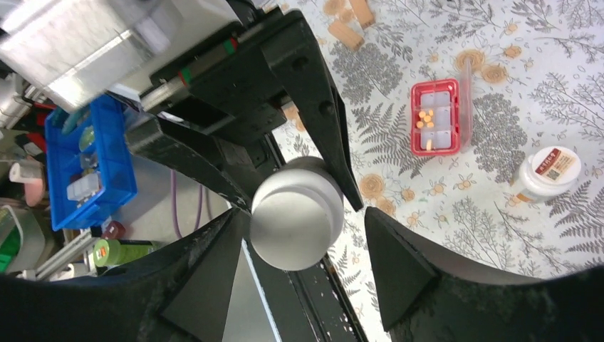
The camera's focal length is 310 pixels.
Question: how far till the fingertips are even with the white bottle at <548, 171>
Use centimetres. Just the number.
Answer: 11

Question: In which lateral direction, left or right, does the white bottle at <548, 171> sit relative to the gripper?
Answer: right

